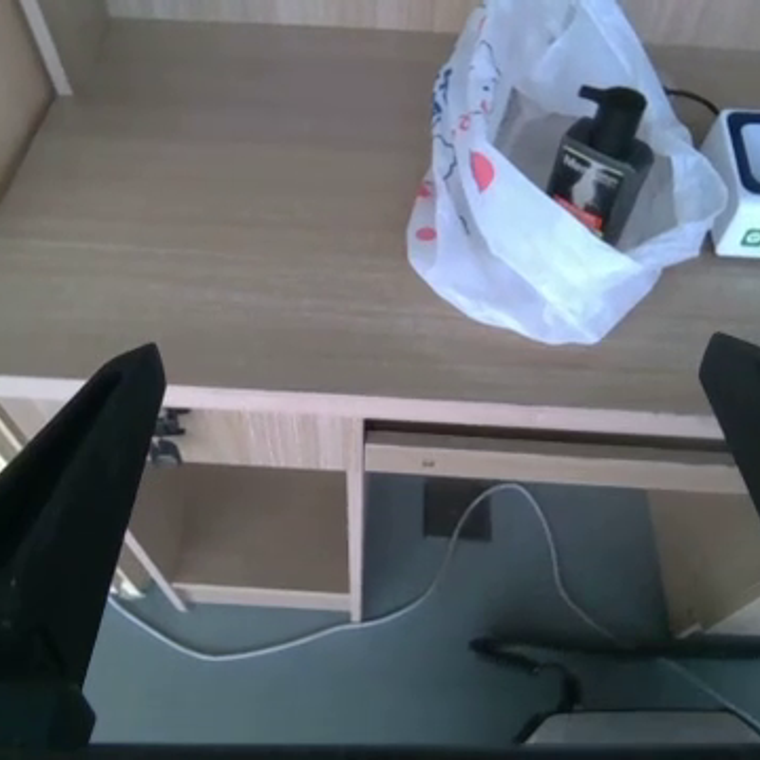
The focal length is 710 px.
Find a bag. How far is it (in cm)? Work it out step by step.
Pixel: (507, 256)
Edge pixels: (434, 146), (725, 198)
Span in the image = sqrt((725 - 434)**2 + (198 - 146)**2) = 296 px
Actual span ~ 21.2 cm
Depth = focal length * actual span / span in the image = 710 * 21.2 / 296 = 50.9 cm
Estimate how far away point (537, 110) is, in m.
0.634
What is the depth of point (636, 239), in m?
0.542
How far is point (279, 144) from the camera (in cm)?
62.7
